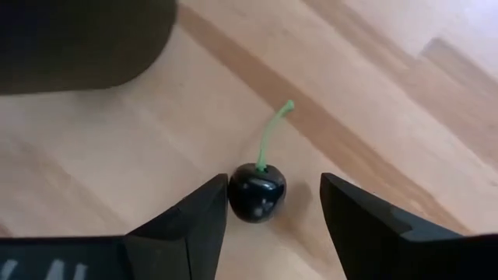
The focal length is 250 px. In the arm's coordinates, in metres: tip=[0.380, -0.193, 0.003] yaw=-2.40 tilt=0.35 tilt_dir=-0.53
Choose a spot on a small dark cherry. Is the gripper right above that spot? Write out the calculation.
Small dark cherry: at (257, 195)
Spot straight below the gripper: (278, 183)
Error right in the image ≈ -0.008 m
Error up in the image ≈ -0.002 m
Image right, in the arm's axes = (cos(yaw), sin(yaw)) = (cos(-2.40), sin(-2.40)) = (-0.737, -0.675)
Image up, in the arm's axes = (-sin(yaw), cos(yaw)) = (0.675, -0.737)
Move = error right * image right + error up * image up = -0.008 * (-0.737, -0.675) + (-0.002) * (0.675, -0.737) = (0.005, 0.007) m
New position = tip + move = (0.380, -0.193) + (0.005, 0.007) = (0.385, -0.186) m
Length of the move = sqrt(0.005^2 + 0.007^2) = 0.009 m
Lined up (within 0.02 m)? 0.009 < 0.02, so yes
